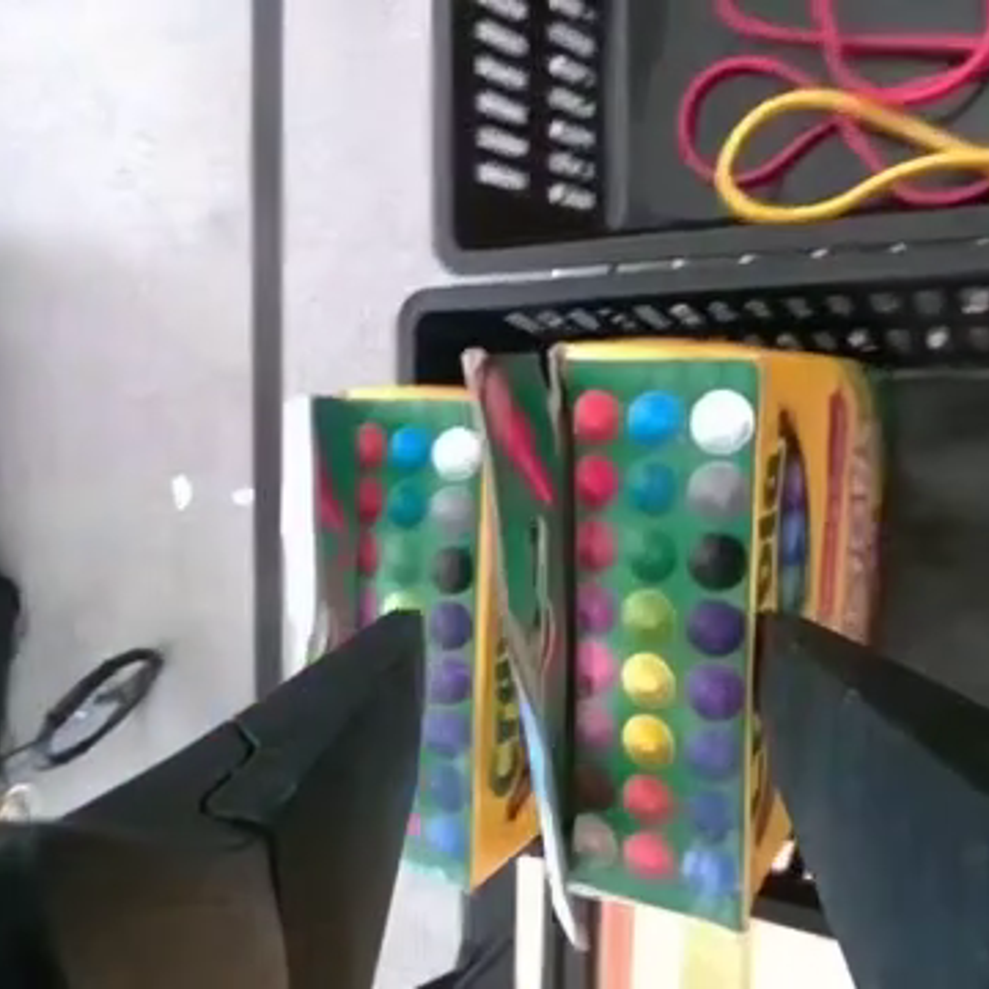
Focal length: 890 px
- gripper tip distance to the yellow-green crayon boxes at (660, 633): 1 cm
